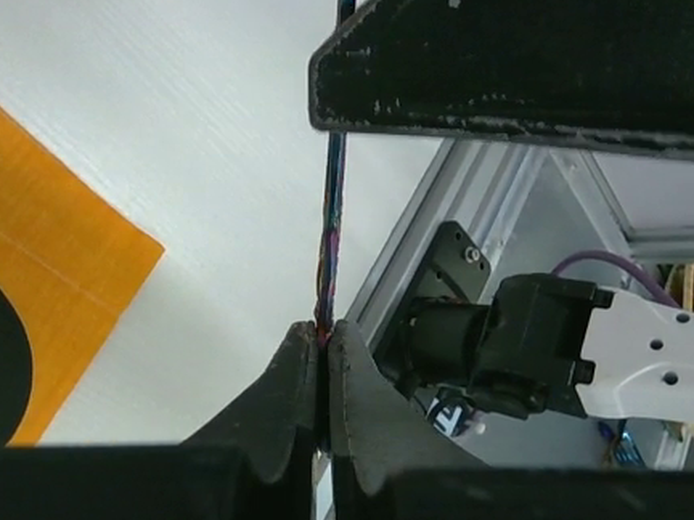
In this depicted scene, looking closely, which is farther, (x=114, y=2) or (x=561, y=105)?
(x=114, y=2)

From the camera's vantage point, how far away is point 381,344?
46.9 cm

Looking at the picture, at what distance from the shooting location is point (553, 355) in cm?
36.9

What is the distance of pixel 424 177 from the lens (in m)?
0.513

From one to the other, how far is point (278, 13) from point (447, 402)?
0.321 meters

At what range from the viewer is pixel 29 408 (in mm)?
302

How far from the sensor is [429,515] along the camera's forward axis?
1.27 inches

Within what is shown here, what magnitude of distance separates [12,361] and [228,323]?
0.412 ft

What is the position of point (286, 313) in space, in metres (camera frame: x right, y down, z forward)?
(-0.040, 0.035, 0.415)

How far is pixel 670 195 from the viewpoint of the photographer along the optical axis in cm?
66.3

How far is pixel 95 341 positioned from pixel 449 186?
31.5cm

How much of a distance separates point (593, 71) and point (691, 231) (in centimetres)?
67.7

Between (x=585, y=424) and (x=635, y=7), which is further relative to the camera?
(x=585, y=424)

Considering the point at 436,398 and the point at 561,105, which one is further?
the point at 436,398

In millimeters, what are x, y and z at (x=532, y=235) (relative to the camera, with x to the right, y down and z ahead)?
(179, -24, 616)

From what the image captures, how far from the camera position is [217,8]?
0.378 meters

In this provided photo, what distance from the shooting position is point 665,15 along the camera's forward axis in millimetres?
92

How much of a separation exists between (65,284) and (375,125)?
0.258 m

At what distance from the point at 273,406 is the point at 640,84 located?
7.3 cm

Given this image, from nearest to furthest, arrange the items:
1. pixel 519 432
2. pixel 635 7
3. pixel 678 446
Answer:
pixel 635 7, pixel 519 432, pixel 678 446

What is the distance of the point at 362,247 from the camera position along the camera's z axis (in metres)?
0.463

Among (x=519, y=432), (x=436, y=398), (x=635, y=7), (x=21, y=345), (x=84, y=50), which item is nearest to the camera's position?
(x=635, y=7)

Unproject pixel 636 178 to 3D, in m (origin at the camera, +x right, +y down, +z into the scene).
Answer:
(0.302, -0.085, 0.665)
